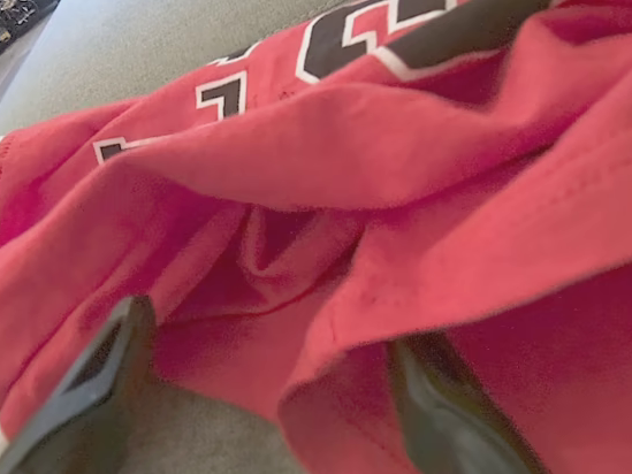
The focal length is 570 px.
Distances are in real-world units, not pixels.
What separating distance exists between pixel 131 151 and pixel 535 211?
0.237 feet

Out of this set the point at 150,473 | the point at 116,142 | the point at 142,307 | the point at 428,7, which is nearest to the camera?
the point at 142,307

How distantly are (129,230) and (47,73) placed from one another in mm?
494

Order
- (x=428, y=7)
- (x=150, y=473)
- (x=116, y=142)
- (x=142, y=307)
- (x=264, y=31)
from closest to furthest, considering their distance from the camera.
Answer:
(x=142, y=307), (x=150, y=473), (x=428, y=7), (x=116, y=142), (x=264, y=31)

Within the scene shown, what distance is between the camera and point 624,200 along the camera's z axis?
86 mm

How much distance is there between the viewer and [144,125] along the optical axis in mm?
201

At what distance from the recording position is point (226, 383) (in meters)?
0.127

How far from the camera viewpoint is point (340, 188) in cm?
11.3

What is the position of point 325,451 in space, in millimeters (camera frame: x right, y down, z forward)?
(2, 40, 103)

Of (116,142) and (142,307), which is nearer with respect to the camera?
(142,307)

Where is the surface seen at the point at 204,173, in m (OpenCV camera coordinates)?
(-0.022, -0.013, 0.111)

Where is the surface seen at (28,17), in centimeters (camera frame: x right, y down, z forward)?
(-149.3, -114.2, 285.8)

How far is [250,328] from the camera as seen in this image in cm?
13.1

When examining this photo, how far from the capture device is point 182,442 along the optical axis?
0.126m

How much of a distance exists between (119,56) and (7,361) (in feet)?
1.382

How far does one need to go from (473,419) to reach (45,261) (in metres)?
0.082

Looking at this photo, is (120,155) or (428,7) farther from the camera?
(428,7)

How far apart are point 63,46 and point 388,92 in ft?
1.802

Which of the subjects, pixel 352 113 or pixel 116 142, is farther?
pixel 116 142

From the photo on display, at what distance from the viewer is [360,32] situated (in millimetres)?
173

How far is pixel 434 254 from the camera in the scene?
0.099 metres

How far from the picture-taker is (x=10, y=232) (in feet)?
0.646
